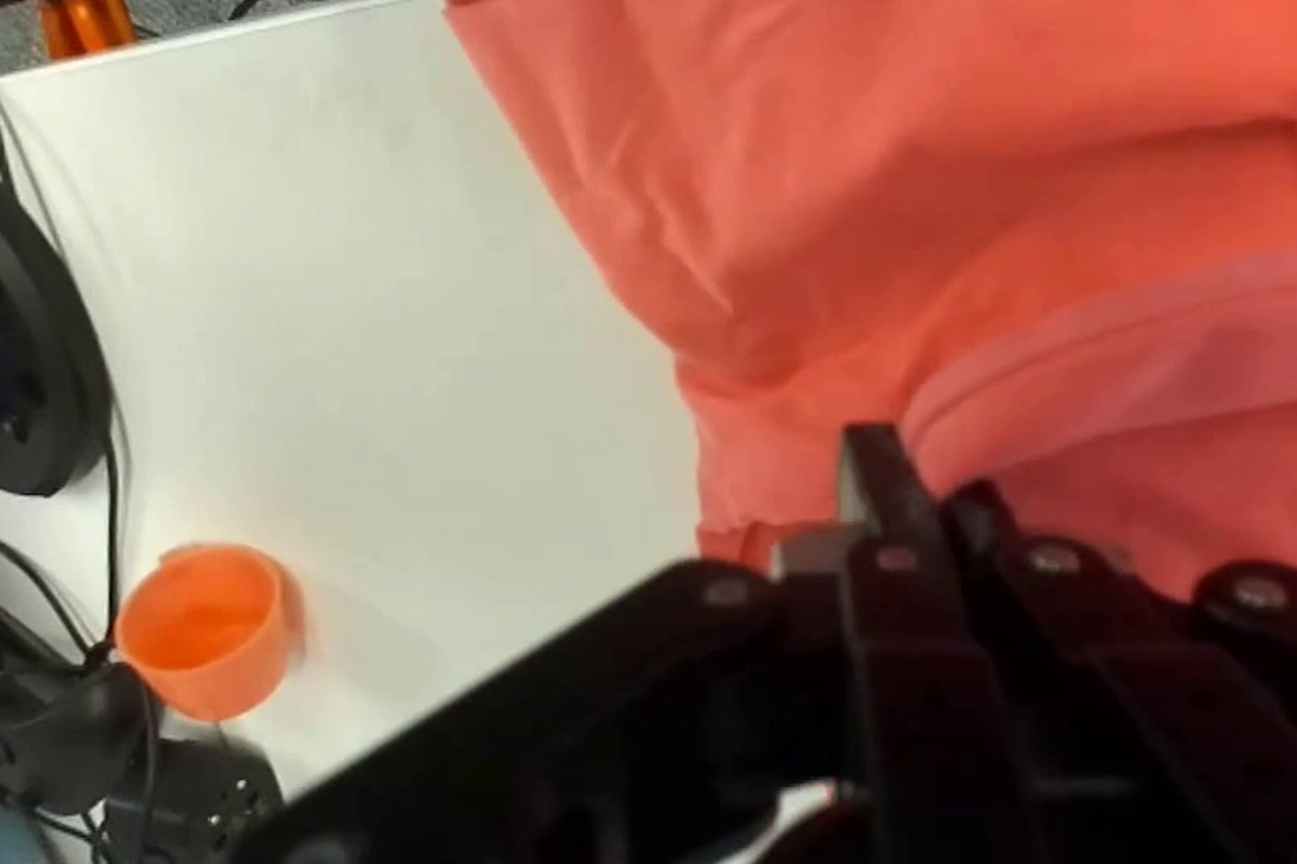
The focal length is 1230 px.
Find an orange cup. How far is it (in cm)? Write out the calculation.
Location: (205, 629)
Endpoints: (156, 568), (277, 689)
Apparent span = sqrt((277 - 156)**2 + (689 - 568)**2) = 171 px
True span ~ 6.6 cm
Depth = focal length * true span / apparent span = 1230 * 6.6 / 171 = 47.5 cm
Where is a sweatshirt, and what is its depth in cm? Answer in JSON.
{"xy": [1104, 57], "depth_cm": 21.0}
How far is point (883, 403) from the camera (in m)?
0.236
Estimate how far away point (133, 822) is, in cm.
55.7
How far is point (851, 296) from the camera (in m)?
0.239
